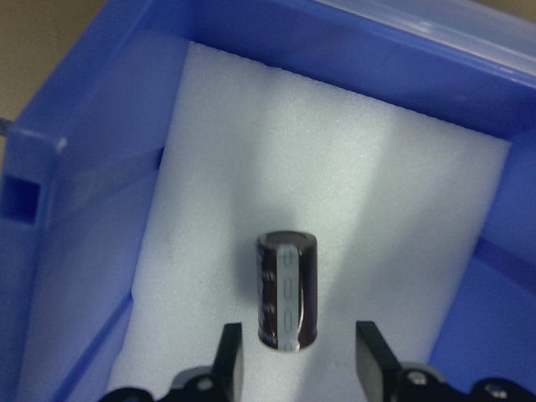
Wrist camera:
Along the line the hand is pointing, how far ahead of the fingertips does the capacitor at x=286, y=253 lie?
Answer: approx. 31 mm
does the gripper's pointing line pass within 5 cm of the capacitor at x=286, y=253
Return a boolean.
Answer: true
